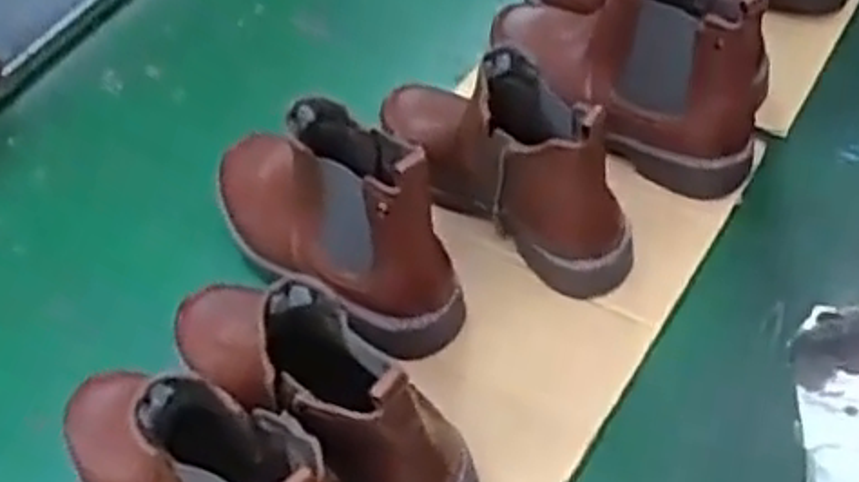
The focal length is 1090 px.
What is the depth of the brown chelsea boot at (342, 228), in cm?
75.1
